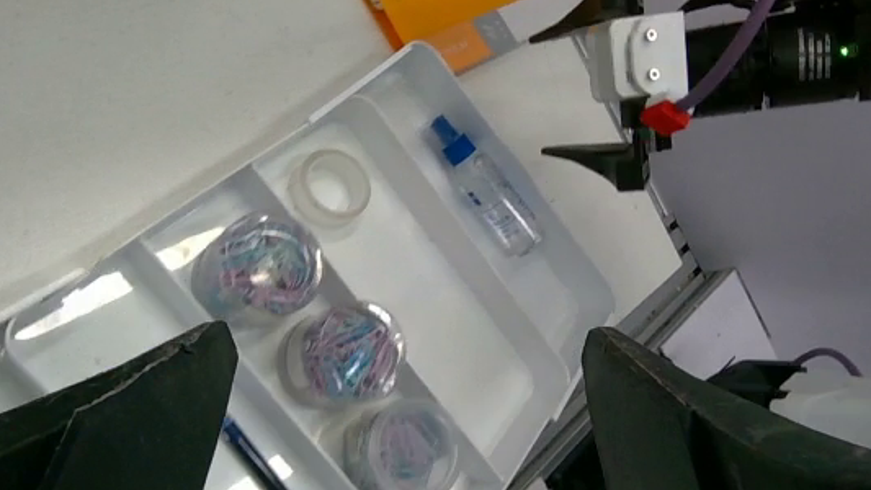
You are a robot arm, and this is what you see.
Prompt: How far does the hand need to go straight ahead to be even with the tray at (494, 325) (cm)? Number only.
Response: 20

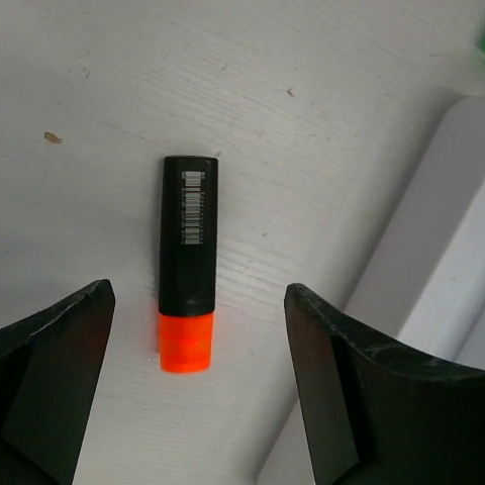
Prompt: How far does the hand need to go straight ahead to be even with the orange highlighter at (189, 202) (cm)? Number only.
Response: 4

